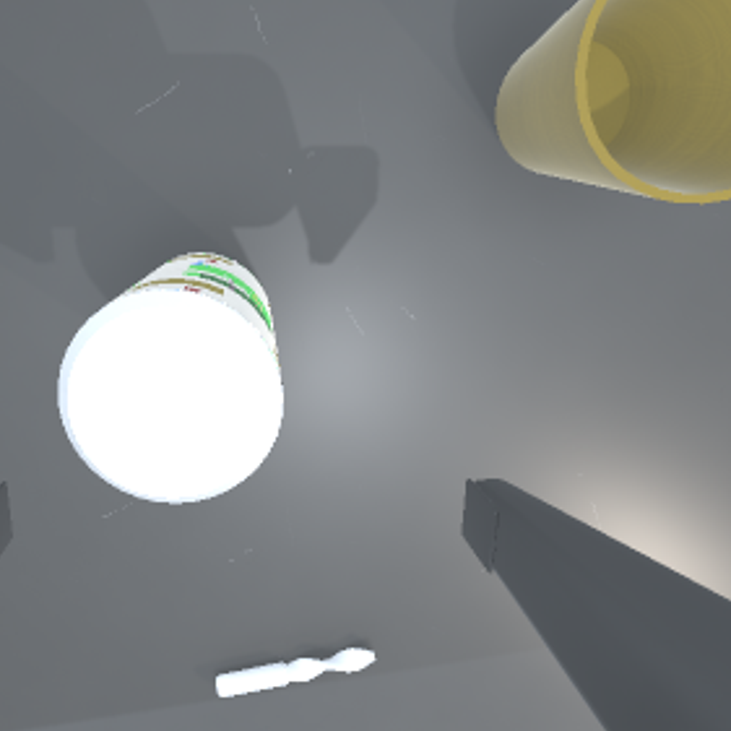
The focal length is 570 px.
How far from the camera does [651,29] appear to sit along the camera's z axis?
9.74 inches

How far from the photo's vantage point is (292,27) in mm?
239

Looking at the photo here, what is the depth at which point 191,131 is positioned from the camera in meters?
0.241

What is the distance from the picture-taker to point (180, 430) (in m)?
0.155

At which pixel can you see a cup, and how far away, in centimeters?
[701,55], 24.1 centimeters

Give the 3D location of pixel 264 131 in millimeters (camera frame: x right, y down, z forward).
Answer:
(-49, -106, 249)

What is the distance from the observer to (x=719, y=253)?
0.308 m

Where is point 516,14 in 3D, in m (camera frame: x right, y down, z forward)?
(0.058, -0.150, 0.259)

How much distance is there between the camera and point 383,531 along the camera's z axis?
1.046 ft

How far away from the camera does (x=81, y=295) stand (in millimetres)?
250

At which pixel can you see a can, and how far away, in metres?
(175,383), 0.151 metres

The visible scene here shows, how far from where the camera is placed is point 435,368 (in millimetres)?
298
